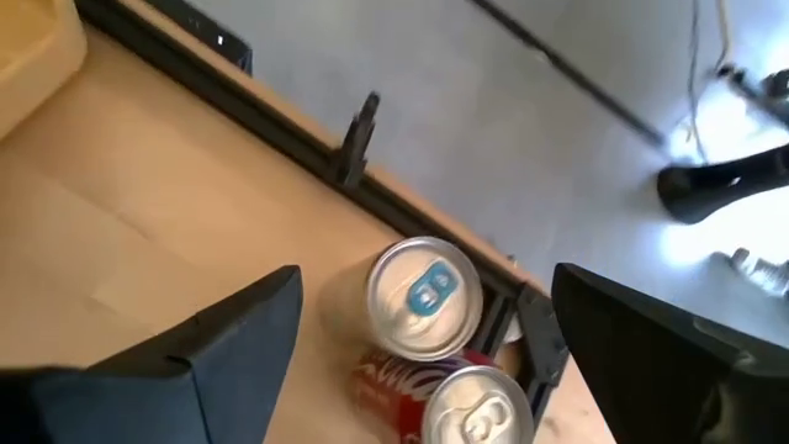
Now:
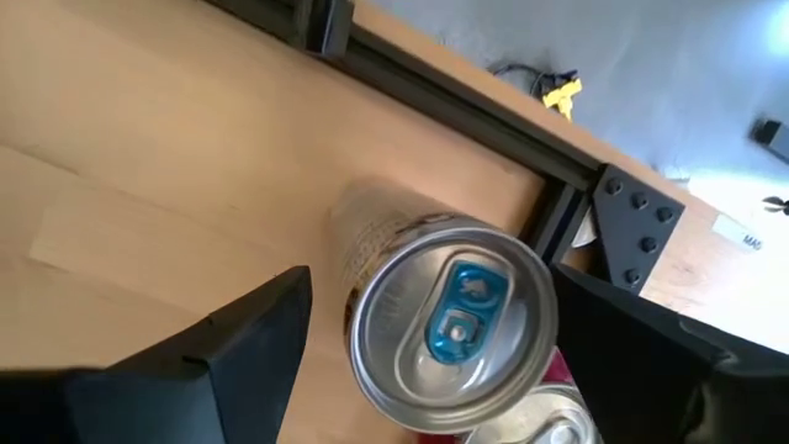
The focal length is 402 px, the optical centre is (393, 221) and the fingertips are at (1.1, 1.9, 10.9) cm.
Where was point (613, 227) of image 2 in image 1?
[532, 328]
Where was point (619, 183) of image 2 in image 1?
[534, 296]
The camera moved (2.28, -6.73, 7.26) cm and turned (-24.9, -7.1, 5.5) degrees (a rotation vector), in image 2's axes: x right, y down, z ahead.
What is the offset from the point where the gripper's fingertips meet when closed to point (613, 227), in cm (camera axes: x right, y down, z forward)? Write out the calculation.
Same point in image 1: (532, 328)
Lens distortion: small
Corrected for the turn = (532, 328) rotated by (24.9, 7.1, -5.5) degrees = (591, 134)
Disparity in y = 134 − 227 = -93 px
Pixels from centre = 134 − 221 = -87 px
Depth = (focal length × move down − pixels from centre × move ahead) / disparity = (402 × (-6.73) − (-87) × 7.26) / (-93) = (-2705.46 − (-631.62)) / (-93) = -2073.84 / (-93) = 22.3 cm
Right of the camera = (x − centre x) × depth / focal length = (613 − 393) × 22.3 / 402 = 12.2 cm
Down from the camera = (y − centre y) × depth / focal length = (227 − 221) × 22.3 / 402 = 0.3 cm
Offset = (right, down, depth) − fingertips = (12.2, 0.3, 22.3) − (1.1, 1.9, 10.9) = (11.1, -1.6, 11.4) cm
Between the fingers? no
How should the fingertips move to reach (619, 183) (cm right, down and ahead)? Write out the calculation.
Same point in image 1: (534, 296)
Lens distortion: small
Corrected for the turn = (534, 296) rotated by (24.9, 7.1, -5.5) degrees = (596, 100)
Disparity in y = 100 − 183 = -83 px
Pixels from centre = 100 − 221 = -121 px
Depth = (focal length × move down − pixels from centre × move ahead) / disparity = (402 × (-6.73) − (-121) × 7.26) / (-83) = (-2705.46 − (-878.46)) / (-83) = -1827 / (-83) = 22.0 cm
Right of the camera = (x − centre x) × depth / focal length = (619 − 393) × 22.0 / 402 = 12.4 cm
Down from the camera = (y − centre y) × depth / focal length = (183 − 221) × 22.0 / 402 = -2.1 cm
Offset = (right, down, depth) − fingertips = (12.4, -2.1, 22.0) − (1.1, 1.9, 10.9) = (11.3, -4.0, 11.1) cm
Between the fingers? no
